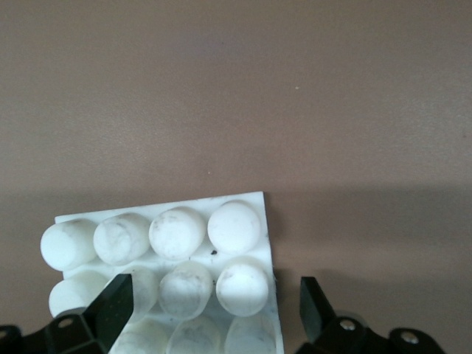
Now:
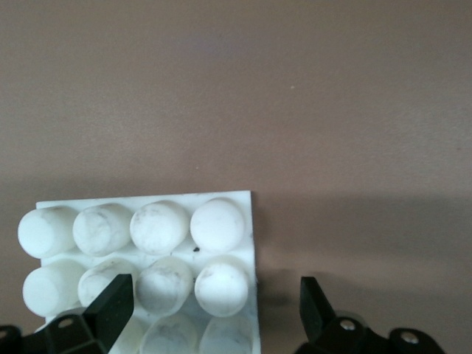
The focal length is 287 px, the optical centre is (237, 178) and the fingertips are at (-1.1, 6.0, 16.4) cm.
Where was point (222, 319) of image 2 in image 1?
[244, 319]
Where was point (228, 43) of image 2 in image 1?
[231, 50]
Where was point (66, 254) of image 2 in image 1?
[88, 265]
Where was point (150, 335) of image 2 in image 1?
[175, 338]
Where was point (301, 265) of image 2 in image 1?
[317, 260]
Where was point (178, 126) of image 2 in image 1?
[188, 133]
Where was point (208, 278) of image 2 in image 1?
[229, 280]
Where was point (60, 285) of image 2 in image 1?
[84, 295]
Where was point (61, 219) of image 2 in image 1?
[81, 231]
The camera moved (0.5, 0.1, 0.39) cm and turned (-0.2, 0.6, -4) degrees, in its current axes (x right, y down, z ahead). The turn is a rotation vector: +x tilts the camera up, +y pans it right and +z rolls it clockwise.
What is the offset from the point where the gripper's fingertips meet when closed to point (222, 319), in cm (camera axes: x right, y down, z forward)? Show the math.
Same point in image 1: (244, 319)
Lens distortion: small
Corrected for the turn = (244, 319) rotated by (0.2, -0.6, 4) degrees = (231, 318)
Disparity in x = 231 - 222 = 9 px, too small to triangulate
Depth by eye ≈ 14.9 cm
Right of the camera = (x - centre x) * depth / focal length = (222 - 237) * 14.9 / 287 = -0.8 cm
Down from the camera = (y - centre y) * depth / focal length = (319 - 178) * 14.9 / 287 = 7.3 cm
Offset = (right, down, depth) - fingertips = (-0.8, 7.3, 14.9) - (-1.1, 6.0, 16.4) = (0.3, 1.3, -1.5) cm
Between the fingers? maybe
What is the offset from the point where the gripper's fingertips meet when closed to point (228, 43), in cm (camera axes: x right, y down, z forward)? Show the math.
Same point in image 1: (231, 50)
Lens distortion: small
Corrected for the turn = (231, 50) rotated by (0.2, -0.6, 4) degrees = (237, 49)
Disparity in x = 237 - 228 = 9 px, too small to triangulate
Depth by eye ≈ 15.8 cm
Right of the camera = (x - centre x) * depth / focal length = (228 - 237) * 15.8 / 287 = -0.5 cm
Down from the camera = (y - centre y) * depth / focal length = (43 - 178) * 15.8 / 287 = -7.4 cm
Offset = (right, down, depth) - fingertips = (-0.5, -7.4, 15.8) - (-1.1, 6.0, 16.4) = (0.6, -13.4, -0.6) cm
Between the fingers? no
